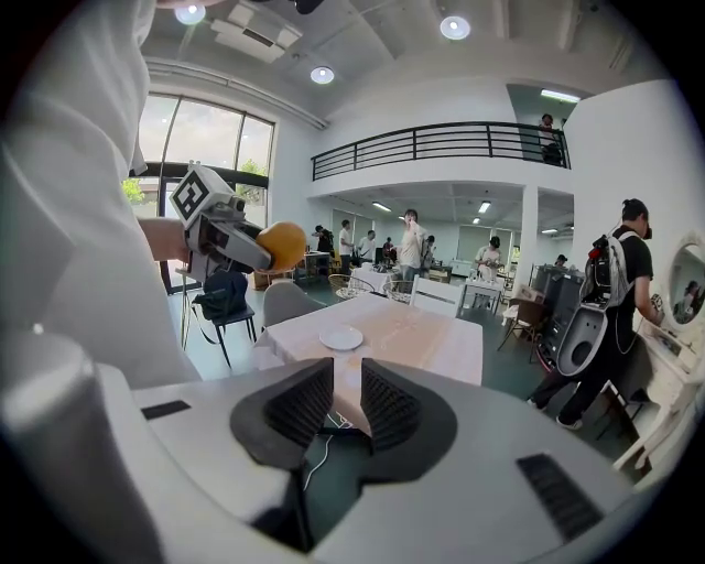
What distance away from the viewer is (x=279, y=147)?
370.2 centimetres

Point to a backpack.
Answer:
(611,296)

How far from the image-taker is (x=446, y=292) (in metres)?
1.08

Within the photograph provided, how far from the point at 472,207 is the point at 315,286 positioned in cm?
499.8

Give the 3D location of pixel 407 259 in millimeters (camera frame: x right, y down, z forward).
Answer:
(736, -262, 2160)

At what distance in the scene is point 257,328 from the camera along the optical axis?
1912 mm

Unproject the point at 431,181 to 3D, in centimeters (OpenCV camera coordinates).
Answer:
(156.7, -193.8, 284.2)

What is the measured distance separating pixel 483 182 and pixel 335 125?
176.03 inches

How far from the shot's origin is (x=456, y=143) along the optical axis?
7.993 ft

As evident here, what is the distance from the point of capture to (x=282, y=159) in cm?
389.6

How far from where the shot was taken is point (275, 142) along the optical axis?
360.2 cm

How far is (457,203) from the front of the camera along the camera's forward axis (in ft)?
13.30

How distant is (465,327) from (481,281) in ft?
9.62

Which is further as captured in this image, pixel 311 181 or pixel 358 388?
pixel 311 181

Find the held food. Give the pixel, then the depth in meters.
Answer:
(283, 245), 0.207 meters

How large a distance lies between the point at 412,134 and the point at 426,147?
498mm

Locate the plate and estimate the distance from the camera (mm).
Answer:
(342, 337), 585 mm

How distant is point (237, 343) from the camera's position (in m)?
1.60

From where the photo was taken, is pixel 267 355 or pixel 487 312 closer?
pixel 267 355

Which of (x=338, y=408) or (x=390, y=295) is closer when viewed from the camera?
(x=338, y=408)
